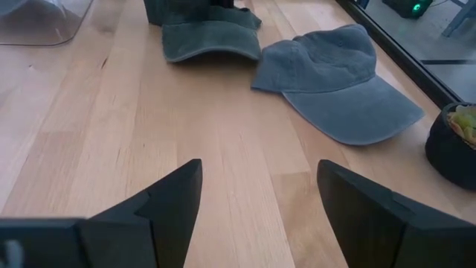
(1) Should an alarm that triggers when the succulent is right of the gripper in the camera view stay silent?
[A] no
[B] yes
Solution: A
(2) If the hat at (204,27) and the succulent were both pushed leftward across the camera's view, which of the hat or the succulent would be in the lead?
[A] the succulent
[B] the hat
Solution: B
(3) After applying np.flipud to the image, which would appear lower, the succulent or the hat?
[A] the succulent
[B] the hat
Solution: B
